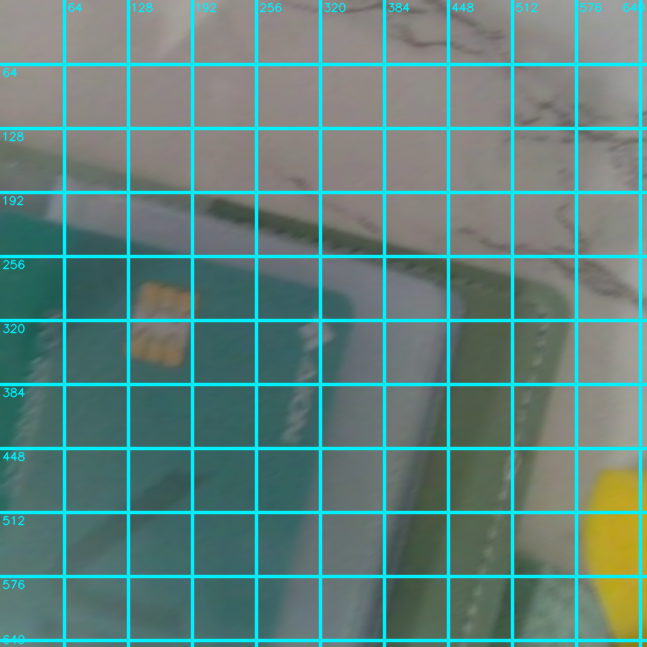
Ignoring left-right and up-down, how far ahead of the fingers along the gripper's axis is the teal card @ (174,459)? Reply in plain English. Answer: Still 0.010 m.
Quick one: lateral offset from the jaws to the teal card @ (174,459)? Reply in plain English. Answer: Approximately 0.008 m to the left.
